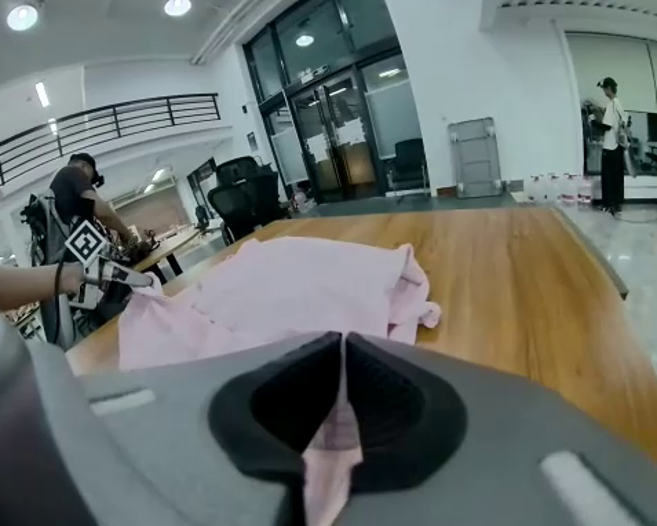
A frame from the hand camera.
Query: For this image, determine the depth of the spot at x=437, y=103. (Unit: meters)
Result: 2.19 m
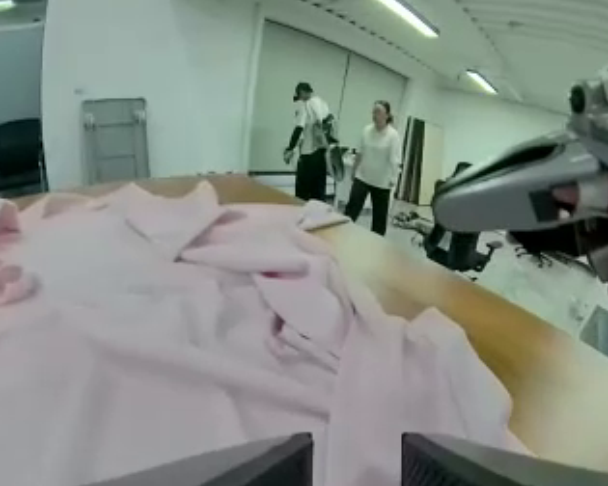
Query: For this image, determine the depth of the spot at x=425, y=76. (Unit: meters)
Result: 5.43 m
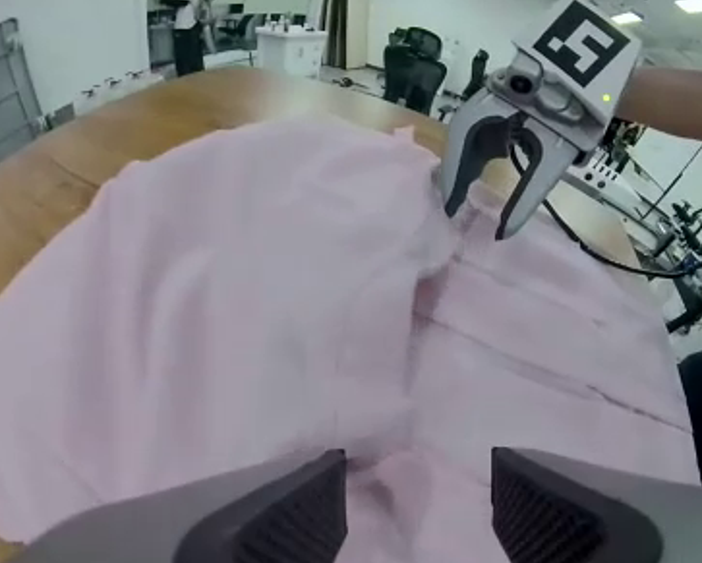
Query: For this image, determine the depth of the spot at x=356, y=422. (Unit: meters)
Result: 0.15 m
